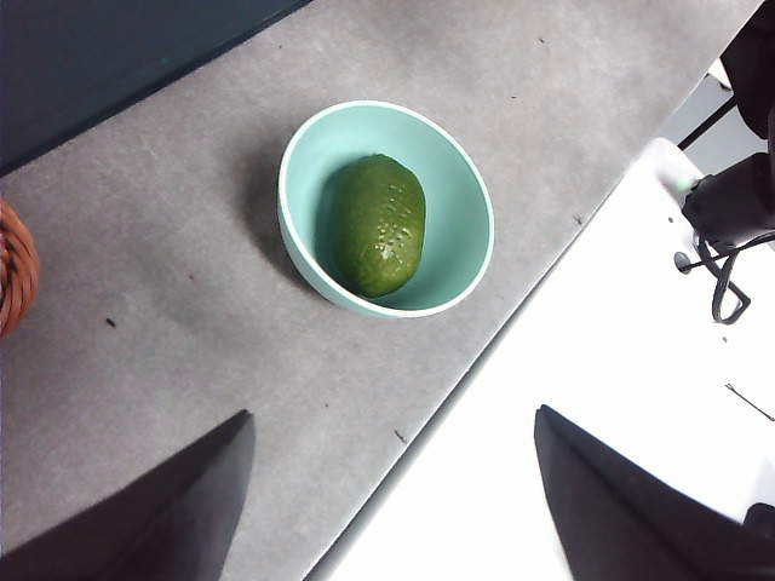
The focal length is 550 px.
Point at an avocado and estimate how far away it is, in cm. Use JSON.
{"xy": [378, 225], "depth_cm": 28.2}
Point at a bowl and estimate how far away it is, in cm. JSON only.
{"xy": [455, 230], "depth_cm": 31.9}
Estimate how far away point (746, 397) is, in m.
0.436
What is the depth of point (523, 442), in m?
0.338
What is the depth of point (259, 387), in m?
0.280
